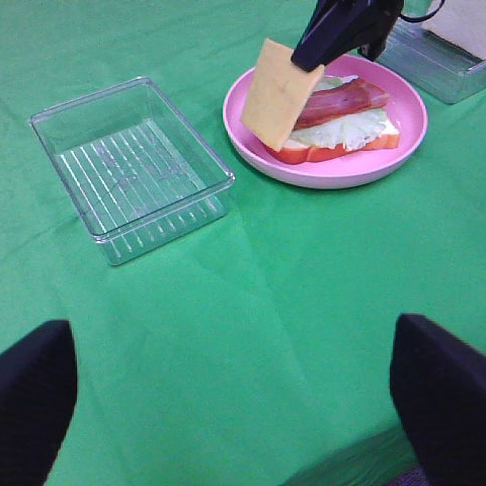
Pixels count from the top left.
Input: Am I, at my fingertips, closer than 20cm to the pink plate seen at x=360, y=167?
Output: No.
